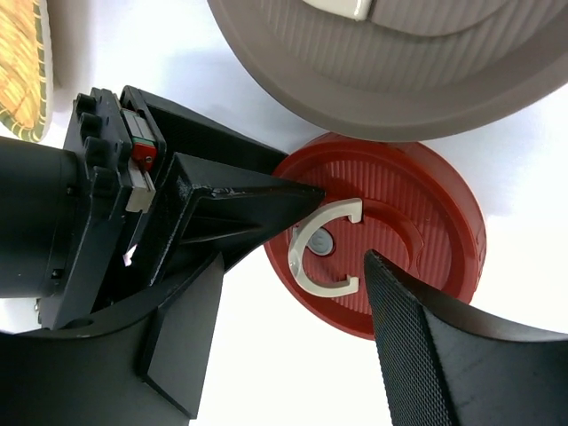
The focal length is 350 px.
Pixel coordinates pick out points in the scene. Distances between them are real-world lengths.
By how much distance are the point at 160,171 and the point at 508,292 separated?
0.525ft

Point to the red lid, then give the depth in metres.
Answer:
(417, 222), 0.151 metres

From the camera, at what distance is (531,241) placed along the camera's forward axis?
0.145 meters

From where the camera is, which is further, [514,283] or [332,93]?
[514,283]

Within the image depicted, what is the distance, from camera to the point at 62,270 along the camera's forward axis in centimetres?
11.4

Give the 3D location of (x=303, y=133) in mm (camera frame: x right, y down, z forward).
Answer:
(8, -41, 180)

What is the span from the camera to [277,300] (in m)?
0.251

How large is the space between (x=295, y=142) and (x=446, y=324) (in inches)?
5.22

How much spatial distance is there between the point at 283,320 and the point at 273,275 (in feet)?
0.133

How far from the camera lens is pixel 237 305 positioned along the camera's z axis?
0.282 m

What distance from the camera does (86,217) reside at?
0.328ft

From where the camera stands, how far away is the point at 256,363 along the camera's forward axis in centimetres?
30.4

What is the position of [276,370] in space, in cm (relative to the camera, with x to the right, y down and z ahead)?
(-1.0, 13.3, 29.2)

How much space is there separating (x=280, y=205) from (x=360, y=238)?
4.7cm

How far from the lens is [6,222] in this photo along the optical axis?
101 mm

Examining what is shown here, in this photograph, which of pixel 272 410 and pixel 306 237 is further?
pixel 272 410

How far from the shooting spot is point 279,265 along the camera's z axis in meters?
0.206

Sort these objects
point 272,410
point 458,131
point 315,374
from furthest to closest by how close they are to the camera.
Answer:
point 272,410 → point 315,374 → point 458,131
